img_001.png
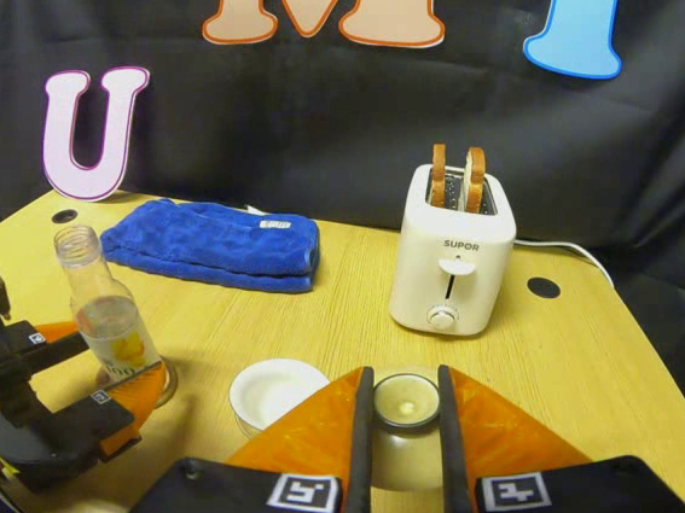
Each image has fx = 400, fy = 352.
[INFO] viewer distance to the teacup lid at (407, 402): 132 mm.
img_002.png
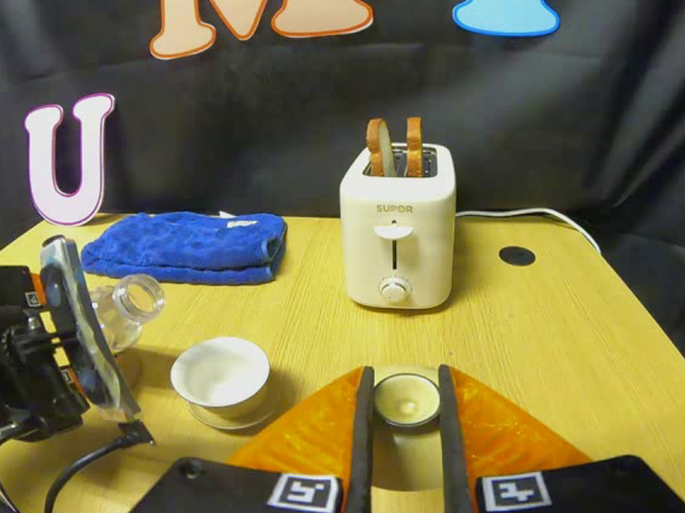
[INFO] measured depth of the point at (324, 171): 666 mm.
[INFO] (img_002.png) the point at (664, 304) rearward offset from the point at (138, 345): 148 mm.
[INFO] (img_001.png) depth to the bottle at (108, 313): 280 mm.
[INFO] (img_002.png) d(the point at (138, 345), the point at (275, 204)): 406 mm.
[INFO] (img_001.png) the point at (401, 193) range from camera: 660 mm.
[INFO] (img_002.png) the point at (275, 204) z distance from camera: 726 mm.
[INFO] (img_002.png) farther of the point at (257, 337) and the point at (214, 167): The point at (214, 167).
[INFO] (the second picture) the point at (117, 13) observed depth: 497 mm.
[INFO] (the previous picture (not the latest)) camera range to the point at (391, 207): 680 mm.
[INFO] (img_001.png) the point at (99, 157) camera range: 688 mm.
